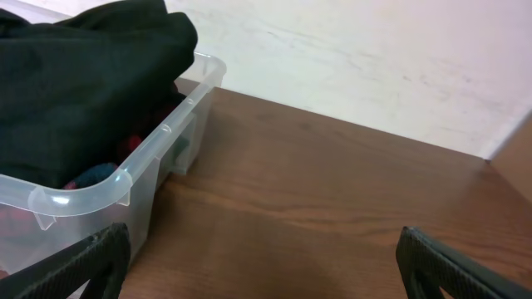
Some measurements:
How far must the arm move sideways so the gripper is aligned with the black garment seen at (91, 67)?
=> Left: 0.13 m.
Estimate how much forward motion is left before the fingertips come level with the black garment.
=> 0.13 m.
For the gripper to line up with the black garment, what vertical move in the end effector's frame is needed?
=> Up: 0.04 m.
